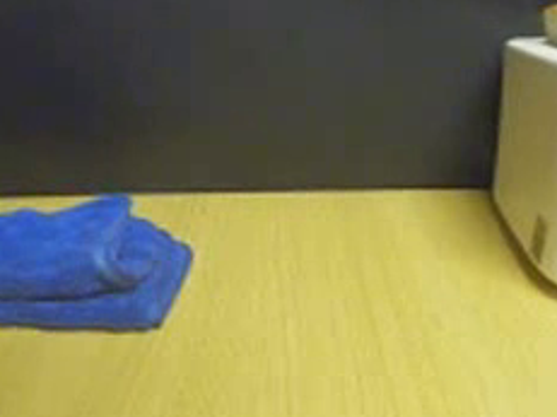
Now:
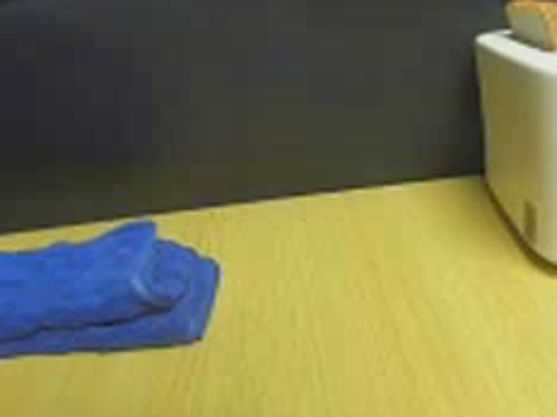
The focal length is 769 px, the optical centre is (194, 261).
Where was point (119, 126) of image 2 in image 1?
[114, 93]
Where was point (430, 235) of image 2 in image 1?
[426, 243]
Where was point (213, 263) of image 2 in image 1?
[186, 248]
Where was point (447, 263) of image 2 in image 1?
[441, 274]
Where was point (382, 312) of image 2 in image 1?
[366, 317]
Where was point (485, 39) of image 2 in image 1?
[518, 43]
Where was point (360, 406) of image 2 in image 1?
[328, 414]
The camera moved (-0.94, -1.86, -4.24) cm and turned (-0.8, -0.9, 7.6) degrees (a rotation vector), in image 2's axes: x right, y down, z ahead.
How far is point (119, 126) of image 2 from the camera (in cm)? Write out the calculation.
In image 1: (114, 93)
Lens distortion: too large to triangulate
Depth by eye ~ 58.7 cm
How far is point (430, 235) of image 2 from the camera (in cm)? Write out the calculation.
In image 1: (426, 243)
Lens distortion: too large to triangulate
Depth by eye ~ 53.9 cm
